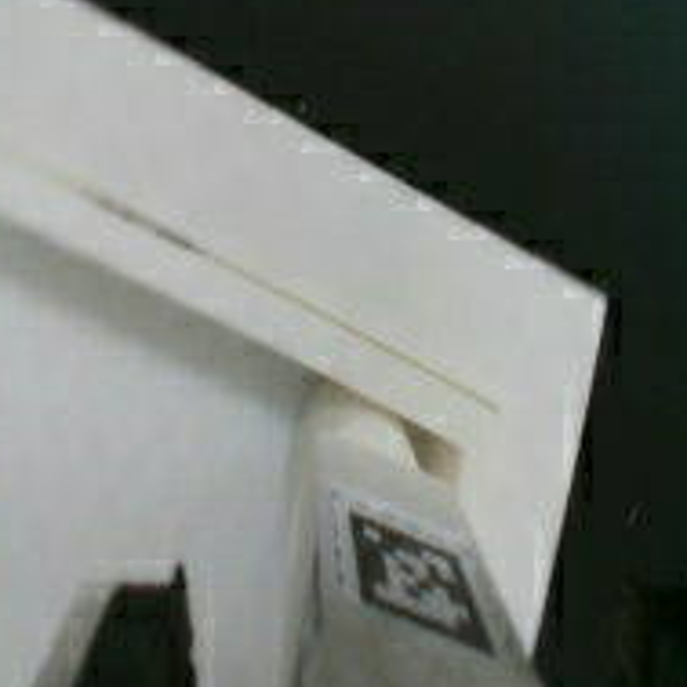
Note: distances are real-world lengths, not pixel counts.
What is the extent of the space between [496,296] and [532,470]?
0.026 meters

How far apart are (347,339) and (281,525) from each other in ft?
0.153

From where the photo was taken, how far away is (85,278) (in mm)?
147

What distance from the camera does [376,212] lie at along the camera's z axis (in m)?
0.123

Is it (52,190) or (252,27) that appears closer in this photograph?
(52,190)

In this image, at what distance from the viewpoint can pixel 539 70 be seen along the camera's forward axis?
0.498ft

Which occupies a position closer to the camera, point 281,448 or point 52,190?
point 52,190

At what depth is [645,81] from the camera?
15.5cm

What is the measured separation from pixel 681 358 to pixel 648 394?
0.45 inches

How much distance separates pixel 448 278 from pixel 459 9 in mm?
47

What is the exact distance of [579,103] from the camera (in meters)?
0.154

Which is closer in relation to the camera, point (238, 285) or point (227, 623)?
point (238, 285)

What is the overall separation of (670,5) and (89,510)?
0.569 ft

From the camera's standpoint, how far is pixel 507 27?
0.150 metres

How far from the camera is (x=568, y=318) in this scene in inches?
5.12

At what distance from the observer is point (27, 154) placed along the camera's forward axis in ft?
0.383

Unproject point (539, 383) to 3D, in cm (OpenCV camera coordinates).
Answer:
(4.5, 0.5, 13.1)

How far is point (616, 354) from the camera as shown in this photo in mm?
163

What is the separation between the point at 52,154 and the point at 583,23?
0.426 feet

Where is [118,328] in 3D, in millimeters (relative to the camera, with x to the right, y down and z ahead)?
(-57, -2, 149)

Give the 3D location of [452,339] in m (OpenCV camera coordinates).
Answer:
(0.025, 0.000, 0.128)
